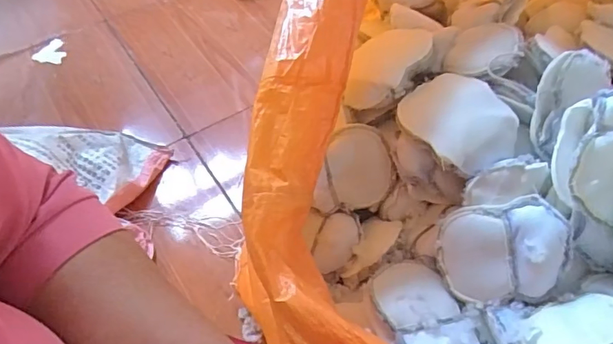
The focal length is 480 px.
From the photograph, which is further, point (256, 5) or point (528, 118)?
point (256, 5)

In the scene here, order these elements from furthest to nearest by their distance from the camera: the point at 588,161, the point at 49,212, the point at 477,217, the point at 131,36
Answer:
the point at 131,36
the point at 477,217
the point at 588,161
the point at 49,212

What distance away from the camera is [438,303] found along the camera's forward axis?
0.677m

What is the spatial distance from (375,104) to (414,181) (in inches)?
5.67

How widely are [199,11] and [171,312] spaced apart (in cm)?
126.8

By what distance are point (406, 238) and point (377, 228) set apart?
0.057 metres

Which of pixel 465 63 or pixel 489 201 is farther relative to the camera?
pixel 465 63

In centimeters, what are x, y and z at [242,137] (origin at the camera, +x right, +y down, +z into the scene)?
(-15.8, -8.4, 116.7)

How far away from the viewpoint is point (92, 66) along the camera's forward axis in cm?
127.4

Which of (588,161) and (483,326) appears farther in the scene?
(483,326)

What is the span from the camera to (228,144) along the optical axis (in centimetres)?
117.0

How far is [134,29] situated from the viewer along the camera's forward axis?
1361mm

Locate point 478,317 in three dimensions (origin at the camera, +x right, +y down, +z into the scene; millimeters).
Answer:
(240, 203, 665)

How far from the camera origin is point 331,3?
0.635m

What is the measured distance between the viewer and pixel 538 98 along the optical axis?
2.282 ft

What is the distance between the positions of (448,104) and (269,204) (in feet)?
1.099

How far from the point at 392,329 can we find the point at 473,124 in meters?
0.316

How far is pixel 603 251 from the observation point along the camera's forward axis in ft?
2.151

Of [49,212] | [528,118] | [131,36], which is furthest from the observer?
[131,36]

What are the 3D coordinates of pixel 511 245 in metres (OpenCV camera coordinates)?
(0.274, 0.099, 0.638)

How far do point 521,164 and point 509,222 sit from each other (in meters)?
0.084

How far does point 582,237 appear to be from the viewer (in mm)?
655

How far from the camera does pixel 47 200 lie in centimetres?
30.2
